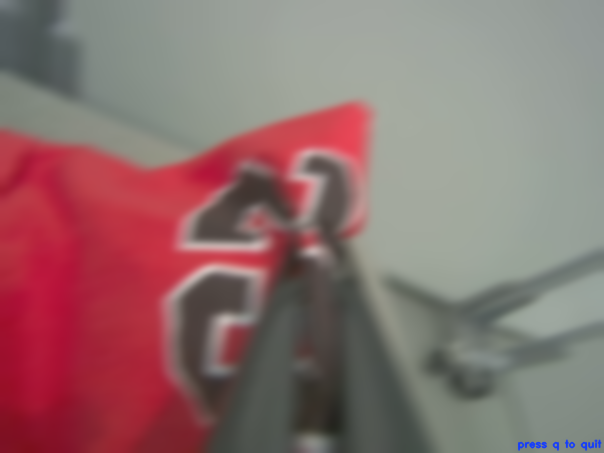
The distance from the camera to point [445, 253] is 27.7 inches.
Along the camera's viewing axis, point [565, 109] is 16.6 inches out.
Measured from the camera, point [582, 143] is 17.6 inches away.
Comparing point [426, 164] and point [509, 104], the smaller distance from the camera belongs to point [509, 104].
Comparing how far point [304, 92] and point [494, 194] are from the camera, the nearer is point [304, 92].
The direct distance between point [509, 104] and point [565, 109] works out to 3.4 inches.
